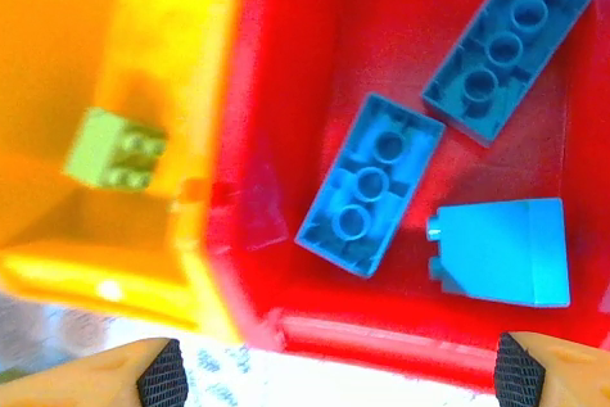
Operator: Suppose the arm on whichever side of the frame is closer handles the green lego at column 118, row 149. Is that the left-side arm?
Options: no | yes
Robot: yes
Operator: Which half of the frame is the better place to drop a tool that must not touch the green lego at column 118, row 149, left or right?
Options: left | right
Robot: right
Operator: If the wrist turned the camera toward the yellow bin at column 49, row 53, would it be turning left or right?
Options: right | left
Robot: left
